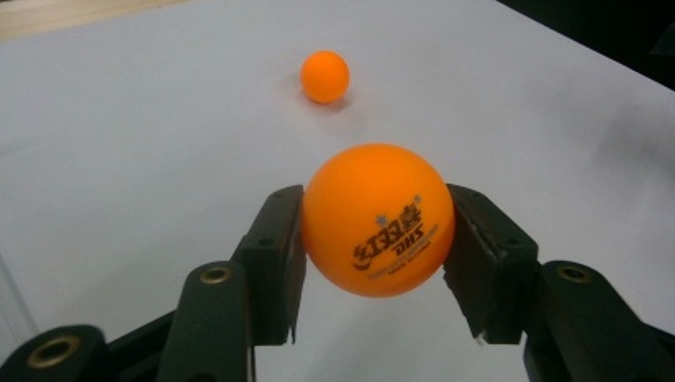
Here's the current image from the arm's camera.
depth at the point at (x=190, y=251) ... 0.200 m
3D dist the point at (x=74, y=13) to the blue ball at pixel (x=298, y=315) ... Not in this picture
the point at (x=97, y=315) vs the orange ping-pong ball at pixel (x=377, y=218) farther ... The point at (x=97, y=315)
